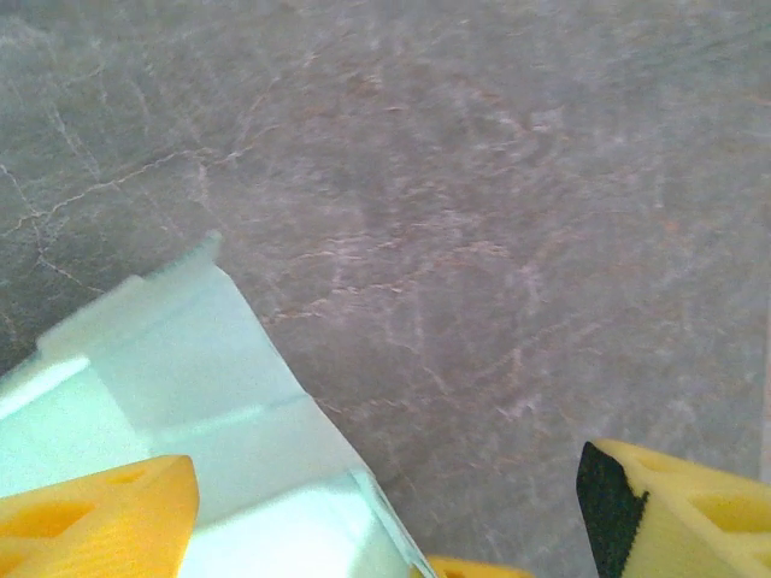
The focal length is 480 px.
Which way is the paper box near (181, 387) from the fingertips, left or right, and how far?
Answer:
From here, 6.0 centimetres to the left.
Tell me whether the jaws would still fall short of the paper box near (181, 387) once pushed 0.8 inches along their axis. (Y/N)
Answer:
Y
